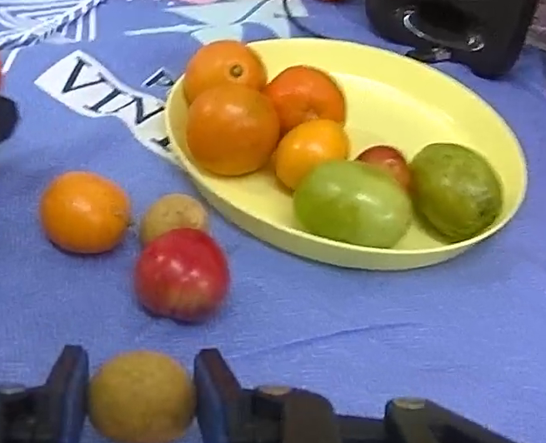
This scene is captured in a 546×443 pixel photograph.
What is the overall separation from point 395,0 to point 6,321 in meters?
0.355

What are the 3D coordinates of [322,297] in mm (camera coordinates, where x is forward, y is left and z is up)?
(234, -19, -29)

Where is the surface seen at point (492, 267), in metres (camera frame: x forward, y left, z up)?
(0.265, -0.099, -0.020)

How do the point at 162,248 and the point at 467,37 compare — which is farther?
the point at 467,37

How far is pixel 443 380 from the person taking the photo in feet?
0.699

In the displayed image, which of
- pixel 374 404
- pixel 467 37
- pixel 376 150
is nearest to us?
pixel 374 404

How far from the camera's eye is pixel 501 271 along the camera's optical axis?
26.4cm

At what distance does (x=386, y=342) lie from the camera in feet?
0.729

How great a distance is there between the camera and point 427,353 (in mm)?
222

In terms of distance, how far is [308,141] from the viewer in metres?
0.269

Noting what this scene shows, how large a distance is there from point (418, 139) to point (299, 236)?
132mm

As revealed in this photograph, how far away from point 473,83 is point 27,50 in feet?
0.973

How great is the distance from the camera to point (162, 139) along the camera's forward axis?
0.296 m

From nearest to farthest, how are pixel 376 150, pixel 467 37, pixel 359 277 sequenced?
1. pixel 359 277
2. pixel 376 150
3. pixel 467 37

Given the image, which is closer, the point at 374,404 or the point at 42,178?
the point at 374,404

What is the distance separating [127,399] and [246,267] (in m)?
0.116

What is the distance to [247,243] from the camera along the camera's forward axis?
25.0 centimetres

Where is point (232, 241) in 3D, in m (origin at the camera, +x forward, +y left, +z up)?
(0.249, 0.016, -0.008)

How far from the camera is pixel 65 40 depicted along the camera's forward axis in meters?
0.363

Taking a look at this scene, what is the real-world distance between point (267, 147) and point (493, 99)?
205 millimetres

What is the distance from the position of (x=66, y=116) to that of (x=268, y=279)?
136 millimetres

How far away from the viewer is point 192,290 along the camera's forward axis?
0.649 feet

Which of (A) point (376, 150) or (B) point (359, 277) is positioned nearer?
(B) point (359, 277)
